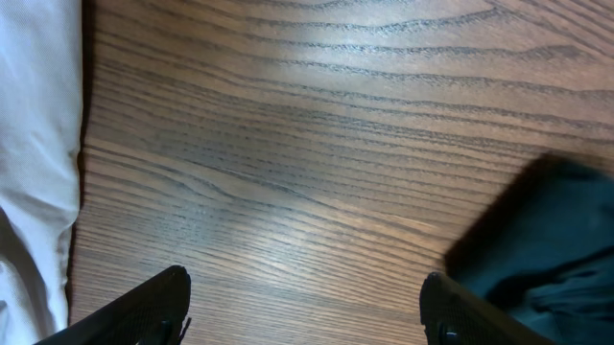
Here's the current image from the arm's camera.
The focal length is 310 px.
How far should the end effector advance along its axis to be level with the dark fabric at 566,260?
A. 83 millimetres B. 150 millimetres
A. 83 millimetres
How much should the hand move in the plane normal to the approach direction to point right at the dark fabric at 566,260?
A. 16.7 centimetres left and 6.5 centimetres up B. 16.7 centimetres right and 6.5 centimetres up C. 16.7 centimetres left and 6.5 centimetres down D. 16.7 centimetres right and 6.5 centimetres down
D. 16.7 centimetres right and 6.5 centimetres down
